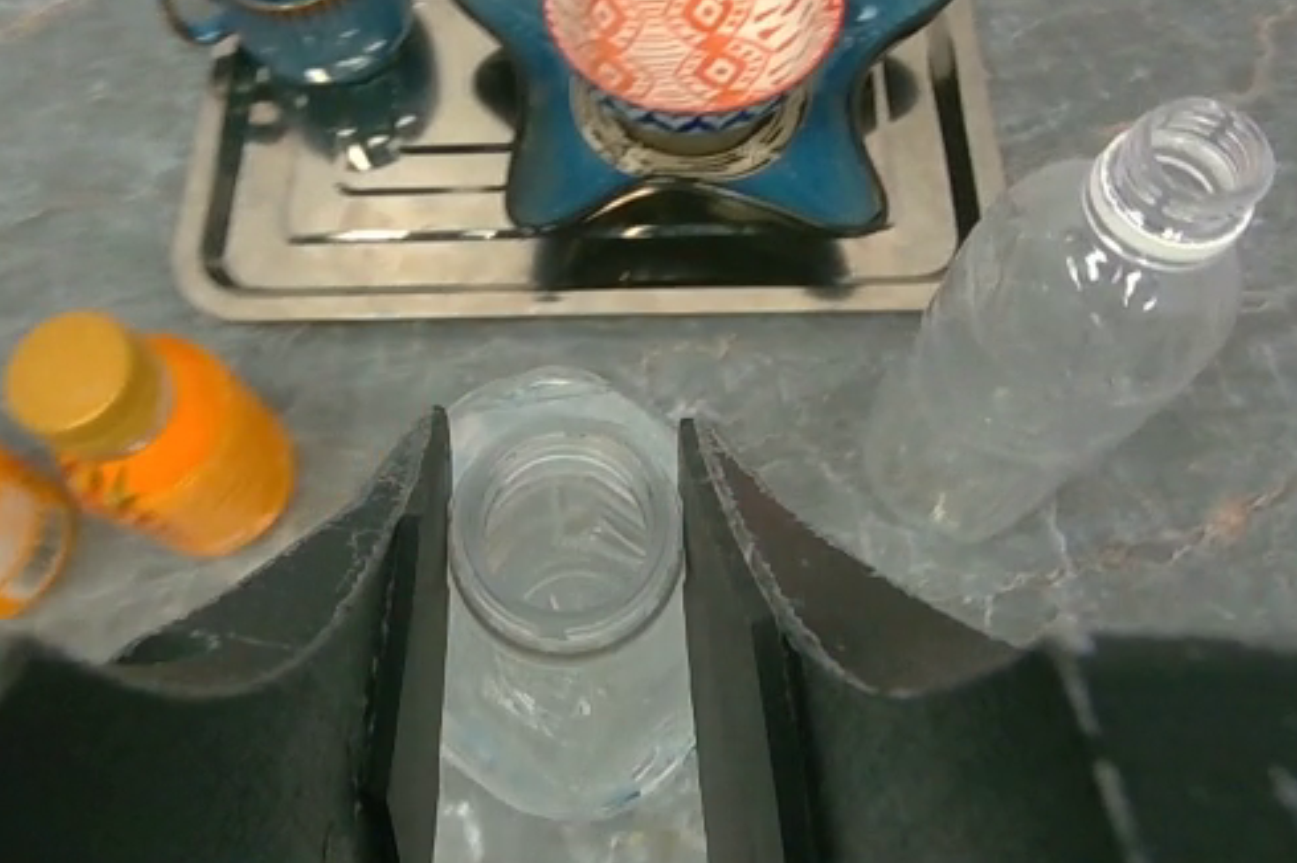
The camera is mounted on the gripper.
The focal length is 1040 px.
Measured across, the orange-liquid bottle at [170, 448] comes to 2.4 inches.
